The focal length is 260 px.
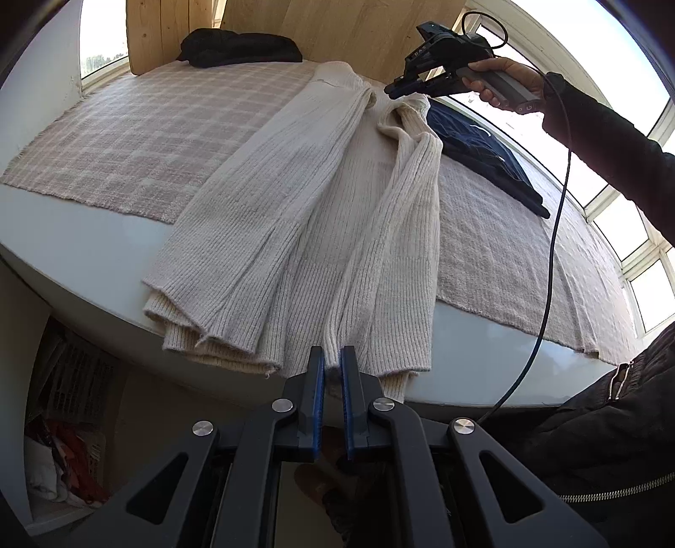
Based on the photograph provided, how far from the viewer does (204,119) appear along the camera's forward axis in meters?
0.218

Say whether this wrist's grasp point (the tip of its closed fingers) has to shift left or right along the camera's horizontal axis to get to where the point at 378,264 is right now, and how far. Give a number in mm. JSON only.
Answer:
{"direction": "right", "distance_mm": 26}

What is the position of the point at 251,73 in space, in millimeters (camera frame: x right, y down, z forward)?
(-141, -364, 316)

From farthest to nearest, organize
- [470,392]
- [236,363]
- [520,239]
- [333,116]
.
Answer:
[520,239]
[333,116]
[470,392]
[236,363]

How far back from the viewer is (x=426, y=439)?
0.209 ft

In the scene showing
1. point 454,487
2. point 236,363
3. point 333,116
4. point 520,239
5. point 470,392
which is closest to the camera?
point 454,487

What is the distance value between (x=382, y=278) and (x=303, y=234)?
55 mm

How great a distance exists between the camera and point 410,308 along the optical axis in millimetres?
142

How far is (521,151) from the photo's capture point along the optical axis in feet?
1.953

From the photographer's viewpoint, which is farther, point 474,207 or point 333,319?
point 474,207

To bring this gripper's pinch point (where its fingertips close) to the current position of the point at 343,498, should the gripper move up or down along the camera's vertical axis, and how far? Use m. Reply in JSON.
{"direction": "down", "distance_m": 0.717}

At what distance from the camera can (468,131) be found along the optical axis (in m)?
0.402

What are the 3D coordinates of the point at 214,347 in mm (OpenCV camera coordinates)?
(-59, 30, 116)

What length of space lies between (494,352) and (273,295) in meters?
0.179

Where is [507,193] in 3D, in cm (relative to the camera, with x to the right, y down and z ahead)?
(29.5, -15.8, 34.8)

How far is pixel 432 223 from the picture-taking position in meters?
0.177

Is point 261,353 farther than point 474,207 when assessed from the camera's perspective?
No

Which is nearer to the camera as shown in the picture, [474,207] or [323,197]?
[323,197]

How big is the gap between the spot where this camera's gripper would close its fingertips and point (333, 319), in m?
0.017

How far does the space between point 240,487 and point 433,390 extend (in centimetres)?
13.9

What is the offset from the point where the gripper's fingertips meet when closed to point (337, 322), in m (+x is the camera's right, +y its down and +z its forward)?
(0.002, -0.016, 0.001)

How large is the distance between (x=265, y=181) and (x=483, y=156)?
0.380m

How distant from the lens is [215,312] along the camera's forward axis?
115 millimetres

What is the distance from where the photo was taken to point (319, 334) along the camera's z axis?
0.142 meters

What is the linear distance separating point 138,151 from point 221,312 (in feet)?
0.677

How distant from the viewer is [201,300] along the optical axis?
11.6 cm

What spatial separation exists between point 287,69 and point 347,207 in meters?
0.403
